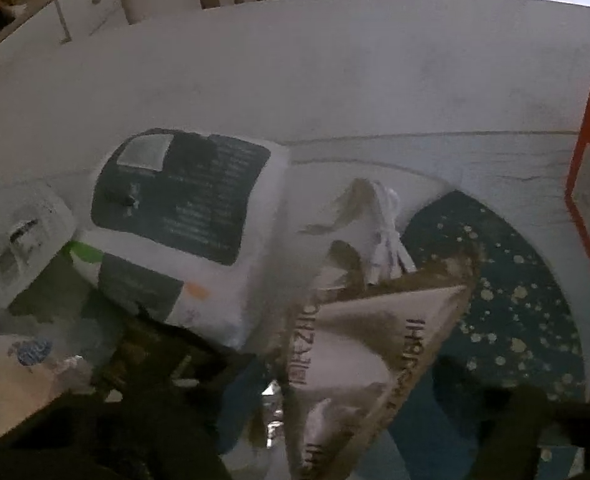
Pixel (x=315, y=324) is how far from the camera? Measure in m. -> 0.136 m
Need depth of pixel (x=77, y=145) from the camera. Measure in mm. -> 345 mm
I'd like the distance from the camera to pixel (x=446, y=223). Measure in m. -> 0.228 m
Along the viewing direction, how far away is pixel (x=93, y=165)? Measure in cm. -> 32.0 cm
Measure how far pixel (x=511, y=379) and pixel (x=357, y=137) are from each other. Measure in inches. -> 7.0 in
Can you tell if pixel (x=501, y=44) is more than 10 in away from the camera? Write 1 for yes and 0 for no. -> 1
